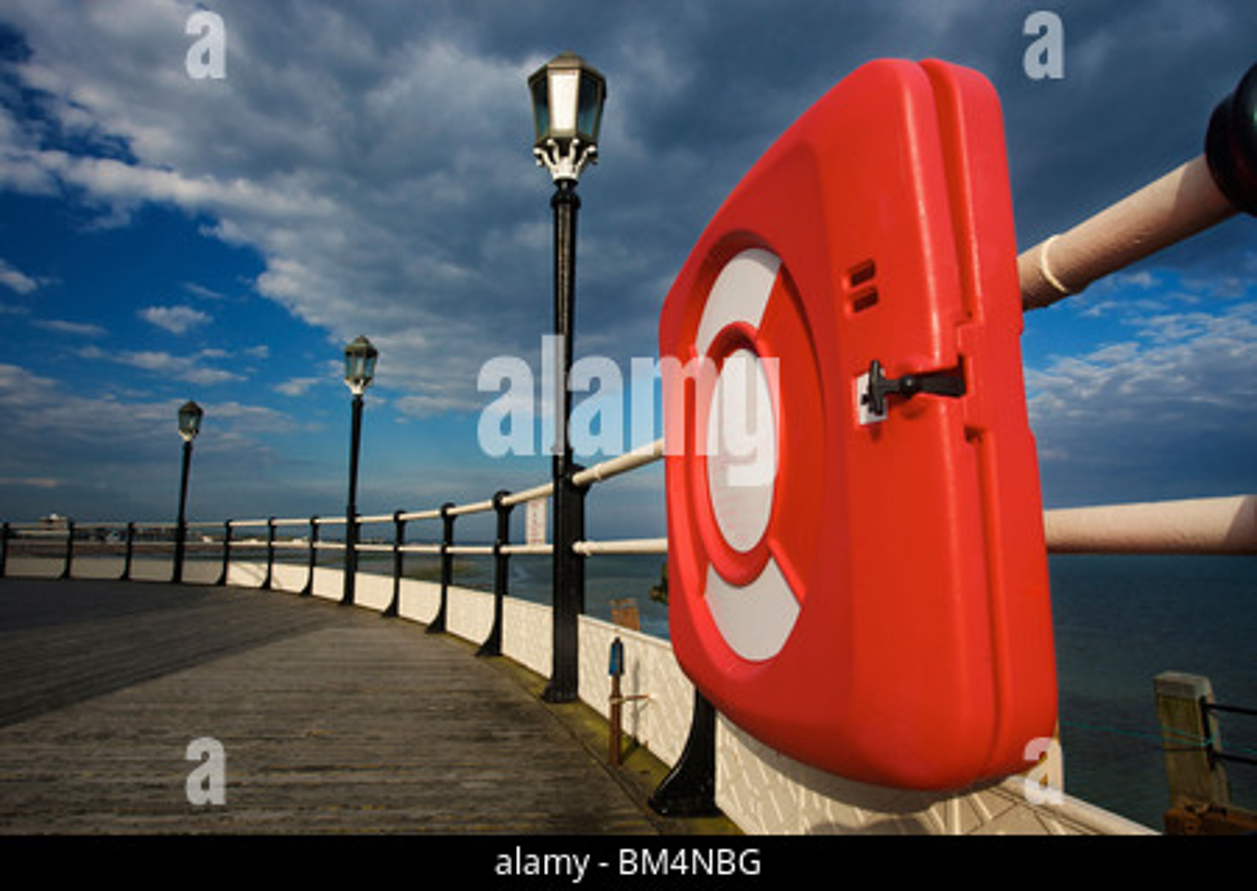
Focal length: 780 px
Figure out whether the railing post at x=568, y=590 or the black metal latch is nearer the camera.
The black metal latch.
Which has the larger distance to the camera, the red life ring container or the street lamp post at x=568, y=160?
The street lamp post.
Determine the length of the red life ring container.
2.7 ft.
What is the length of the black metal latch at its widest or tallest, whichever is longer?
0.4 ft.
